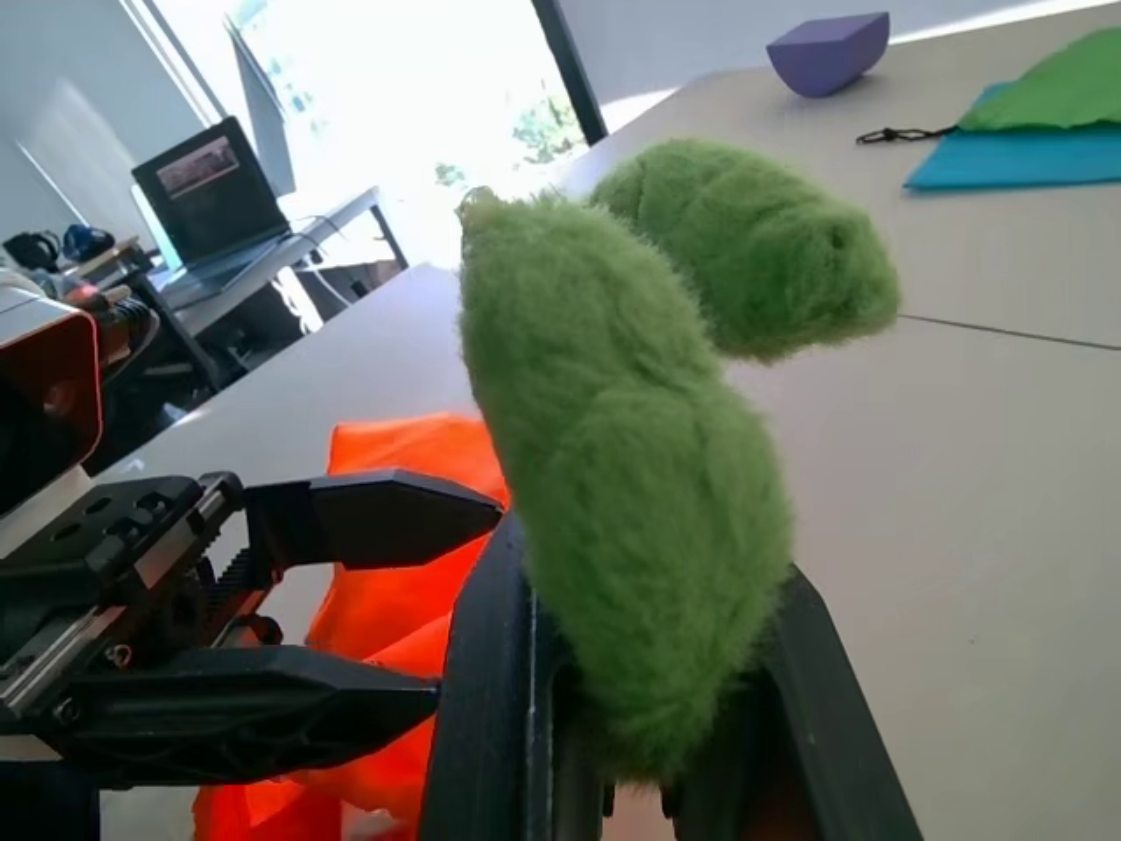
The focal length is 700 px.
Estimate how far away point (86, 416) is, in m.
0.159
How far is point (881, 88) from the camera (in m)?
0.559
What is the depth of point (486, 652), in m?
0.061
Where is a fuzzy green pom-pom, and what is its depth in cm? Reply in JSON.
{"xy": [789, 270], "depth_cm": 6.8}
